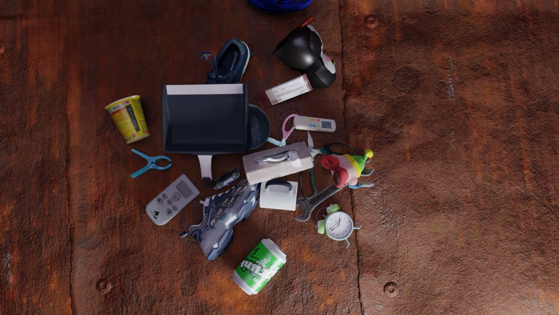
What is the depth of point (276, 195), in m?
1.05
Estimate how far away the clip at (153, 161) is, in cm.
113.6
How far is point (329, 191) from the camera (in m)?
1.13
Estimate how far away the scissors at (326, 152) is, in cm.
114.2
